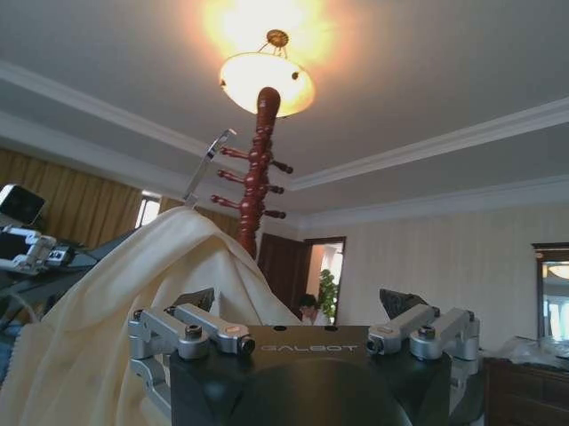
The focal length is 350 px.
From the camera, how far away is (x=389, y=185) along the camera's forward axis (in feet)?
12.706

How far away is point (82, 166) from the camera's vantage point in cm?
431.8

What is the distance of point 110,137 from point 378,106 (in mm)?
2905

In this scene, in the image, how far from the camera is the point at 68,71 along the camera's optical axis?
290.9 cm

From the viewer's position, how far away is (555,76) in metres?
2.093

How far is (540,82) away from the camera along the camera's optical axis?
2.163 m

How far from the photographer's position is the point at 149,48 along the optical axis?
2448 mm

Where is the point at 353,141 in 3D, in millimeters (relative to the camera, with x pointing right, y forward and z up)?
(687, 3316, 705)

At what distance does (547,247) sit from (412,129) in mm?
1563

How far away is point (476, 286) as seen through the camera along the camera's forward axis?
134.16 inches

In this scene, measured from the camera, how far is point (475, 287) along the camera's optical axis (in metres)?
3.412

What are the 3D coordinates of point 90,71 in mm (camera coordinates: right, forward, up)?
(-1582, 2853, 1195)

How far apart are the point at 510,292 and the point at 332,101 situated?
236.5 cm

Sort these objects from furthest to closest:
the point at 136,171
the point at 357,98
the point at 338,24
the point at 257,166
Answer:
1. the point at 136,171
2. the point at 357,98
3. the point at 338,24
4. the point at 257,166

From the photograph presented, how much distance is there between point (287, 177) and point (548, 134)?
2776mm

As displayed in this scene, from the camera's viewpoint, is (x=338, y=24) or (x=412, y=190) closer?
(x=338, y=24)

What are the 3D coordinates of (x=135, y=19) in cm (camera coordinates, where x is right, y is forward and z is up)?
(-92.8, 219.5, 124.9)

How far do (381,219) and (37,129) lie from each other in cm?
426.4

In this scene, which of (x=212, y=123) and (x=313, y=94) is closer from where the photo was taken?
(x=313, y=94)

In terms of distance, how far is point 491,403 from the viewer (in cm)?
265.6

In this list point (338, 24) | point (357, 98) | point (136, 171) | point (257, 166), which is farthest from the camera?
point (136, 171)

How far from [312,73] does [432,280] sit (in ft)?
8.592

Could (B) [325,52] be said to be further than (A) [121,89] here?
No
